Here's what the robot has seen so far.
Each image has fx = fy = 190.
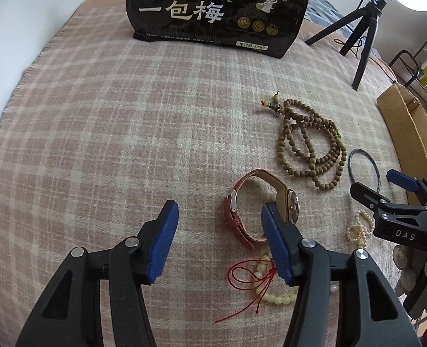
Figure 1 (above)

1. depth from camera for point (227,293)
133 mm
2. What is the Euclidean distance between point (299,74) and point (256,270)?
259 mm
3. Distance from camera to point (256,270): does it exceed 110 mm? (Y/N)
Y
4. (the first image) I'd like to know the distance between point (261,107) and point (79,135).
194 mm
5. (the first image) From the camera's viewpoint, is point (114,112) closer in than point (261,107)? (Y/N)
Y
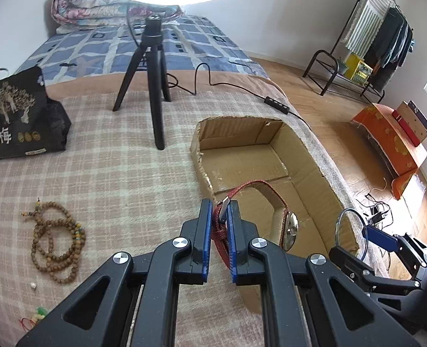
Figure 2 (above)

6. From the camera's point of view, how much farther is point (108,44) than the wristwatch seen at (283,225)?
391 mm
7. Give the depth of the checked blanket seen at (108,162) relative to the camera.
258 mm
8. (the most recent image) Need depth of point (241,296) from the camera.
199 mm
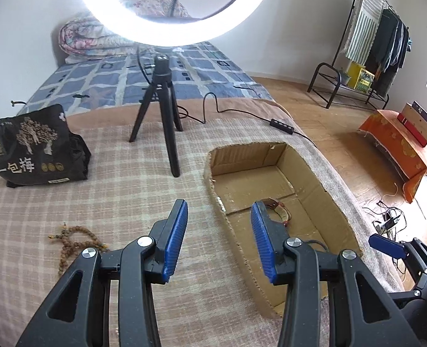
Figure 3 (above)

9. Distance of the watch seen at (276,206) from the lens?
302 mm
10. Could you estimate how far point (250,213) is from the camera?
302 mm
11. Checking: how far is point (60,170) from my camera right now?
249 mm
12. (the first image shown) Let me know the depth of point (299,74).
233 mm
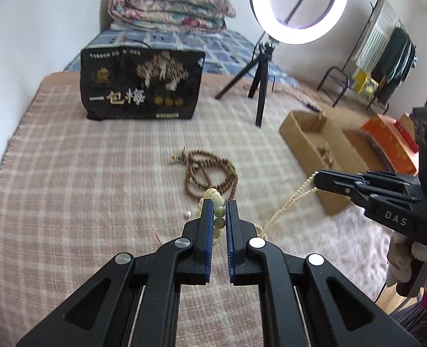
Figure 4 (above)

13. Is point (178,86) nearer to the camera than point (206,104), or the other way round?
point (178,86)
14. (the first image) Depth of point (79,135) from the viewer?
152 mm
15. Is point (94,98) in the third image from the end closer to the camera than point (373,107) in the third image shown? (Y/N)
Y
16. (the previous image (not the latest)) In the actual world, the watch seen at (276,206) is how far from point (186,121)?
284 mm
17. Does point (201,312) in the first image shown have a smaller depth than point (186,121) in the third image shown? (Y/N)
Y
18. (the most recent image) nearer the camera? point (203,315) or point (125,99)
point (203,315)
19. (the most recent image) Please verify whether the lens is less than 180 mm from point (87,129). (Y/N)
N
